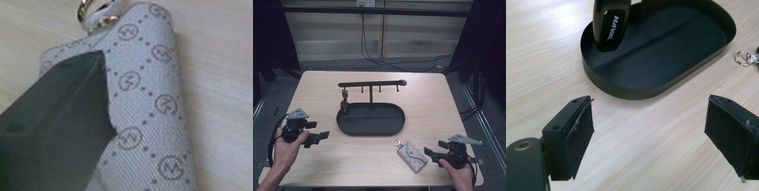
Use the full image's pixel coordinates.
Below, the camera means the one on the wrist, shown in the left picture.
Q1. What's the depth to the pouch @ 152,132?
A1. approx. 145 mm

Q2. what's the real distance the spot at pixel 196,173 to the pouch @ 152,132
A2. approx. 28 mm

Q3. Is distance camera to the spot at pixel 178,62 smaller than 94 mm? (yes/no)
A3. no

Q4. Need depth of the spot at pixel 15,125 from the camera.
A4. approx. 75 mm

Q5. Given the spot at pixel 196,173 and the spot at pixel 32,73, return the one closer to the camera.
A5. the spot at pixel 196,173

